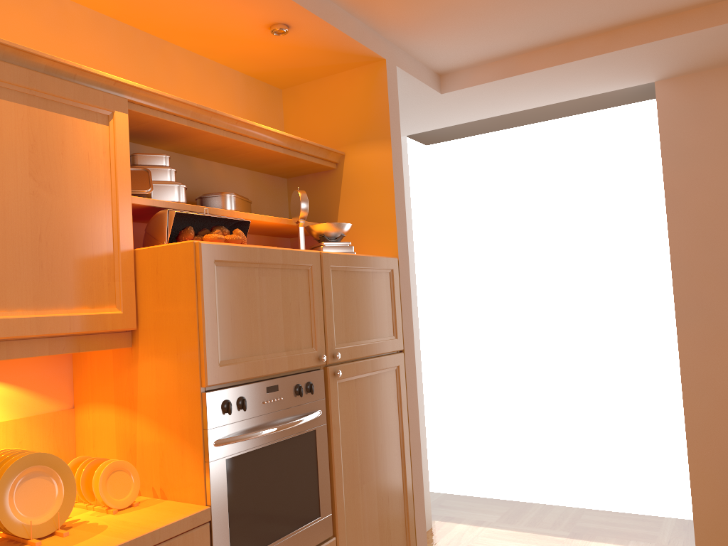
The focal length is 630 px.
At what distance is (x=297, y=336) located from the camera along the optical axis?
216 centimetres

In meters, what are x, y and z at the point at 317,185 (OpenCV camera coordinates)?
(-0.23, -0.42, 3.05)

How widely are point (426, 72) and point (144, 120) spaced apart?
1.63 meters

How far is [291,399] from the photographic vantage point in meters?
2.09

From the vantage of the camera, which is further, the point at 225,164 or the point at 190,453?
the point at 225,164

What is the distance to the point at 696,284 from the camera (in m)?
3.27

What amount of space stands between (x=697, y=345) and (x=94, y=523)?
2932 mm

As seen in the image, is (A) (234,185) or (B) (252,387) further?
(A) (234,185)

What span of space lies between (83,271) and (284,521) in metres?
0.99

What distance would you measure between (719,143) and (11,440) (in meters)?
3.38

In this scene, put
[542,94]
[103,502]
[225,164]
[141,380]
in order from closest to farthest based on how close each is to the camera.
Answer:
[103,502] < [141,380] < [225,164] < [542,94]

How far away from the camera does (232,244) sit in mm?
1905

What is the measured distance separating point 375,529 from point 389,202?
1373 mm

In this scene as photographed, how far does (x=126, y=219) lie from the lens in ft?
6.24

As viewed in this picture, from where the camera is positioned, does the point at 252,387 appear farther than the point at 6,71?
Yes

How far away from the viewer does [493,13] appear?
2694 mm

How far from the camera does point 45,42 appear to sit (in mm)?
2084

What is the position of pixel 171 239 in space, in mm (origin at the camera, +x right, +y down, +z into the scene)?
(-644, -113, 2110)

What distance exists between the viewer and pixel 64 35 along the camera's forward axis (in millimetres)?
2146

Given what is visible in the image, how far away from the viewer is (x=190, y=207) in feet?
7.12

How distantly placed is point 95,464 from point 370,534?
1118mm

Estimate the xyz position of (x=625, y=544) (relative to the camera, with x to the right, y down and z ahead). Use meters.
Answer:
(1.55, 1.60, 3.72)

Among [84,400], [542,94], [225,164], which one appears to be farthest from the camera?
[542,94]
